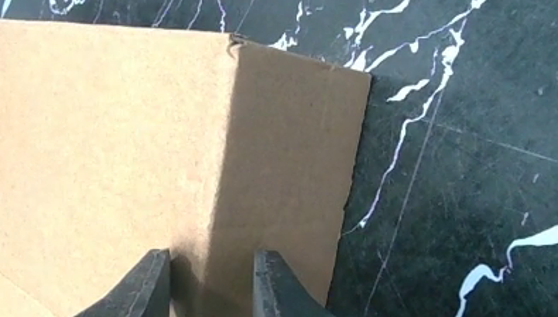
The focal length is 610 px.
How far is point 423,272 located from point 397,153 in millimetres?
31

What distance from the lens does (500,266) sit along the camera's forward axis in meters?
0.14

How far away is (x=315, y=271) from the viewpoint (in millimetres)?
170

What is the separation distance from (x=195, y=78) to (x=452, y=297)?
0.08 m

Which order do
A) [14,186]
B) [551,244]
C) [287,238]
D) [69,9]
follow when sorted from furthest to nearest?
[69,9]
[14,186]
[287,238]
[551,244]

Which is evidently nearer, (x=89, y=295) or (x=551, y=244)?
(x=551, y=244)

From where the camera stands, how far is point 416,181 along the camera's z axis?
6.28 inches

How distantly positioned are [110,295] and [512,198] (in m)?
0.09

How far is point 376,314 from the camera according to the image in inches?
6.50

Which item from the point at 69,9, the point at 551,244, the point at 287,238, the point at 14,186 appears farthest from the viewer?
the point at 69,9

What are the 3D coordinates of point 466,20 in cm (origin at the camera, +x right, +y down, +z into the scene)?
(4.5, -3.3, 15.3)

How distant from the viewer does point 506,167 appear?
144 millimetres

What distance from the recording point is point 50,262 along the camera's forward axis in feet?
0.60

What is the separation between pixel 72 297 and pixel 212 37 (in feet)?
0.29

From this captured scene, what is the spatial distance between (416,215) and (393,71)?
3.9 centimetres

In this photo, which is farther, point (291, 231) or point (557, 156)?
point (291, 231)

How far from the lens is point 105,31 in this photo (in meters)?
0.17

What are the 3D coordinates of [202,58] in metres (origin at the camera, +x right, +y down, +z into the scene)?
(-0.018, -0.023, 0.141)

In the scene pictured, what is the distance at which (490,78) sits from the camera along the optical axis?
148 mm

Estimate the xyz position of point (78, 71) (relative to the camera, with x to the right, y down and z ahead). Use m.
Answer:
(-0.059, -0.025, 0.178)

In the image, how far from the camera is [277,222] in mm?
154

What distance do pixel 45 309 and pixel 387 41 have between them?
0.421 feet

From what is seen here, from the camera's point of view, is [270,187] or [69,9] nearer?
[270,187]
